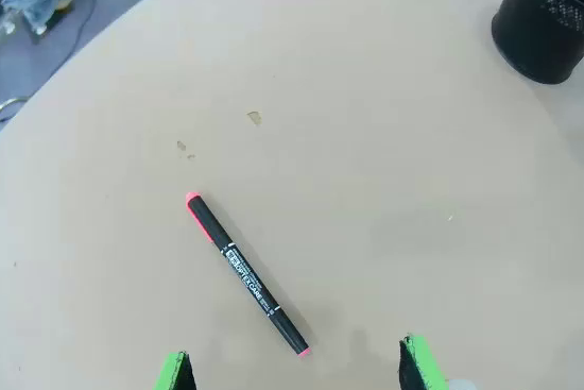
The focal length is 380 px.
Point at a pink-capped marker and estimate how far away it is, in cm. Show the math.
Position in the image: (209, 224)
Edge pixels: (187, 193), (304, 355)
Apparent size = √((304 - 187)² + (355 - 193)²) = 200 px
Actual size ≈ 13.8 cm
Distance = focal length · actual size / apparent size = 380 · 13.8 / 200 = 26.2 cm
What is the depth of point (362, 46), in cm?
25.9
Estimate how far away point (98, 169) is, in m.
0.28
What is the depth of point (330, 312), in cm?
24.4
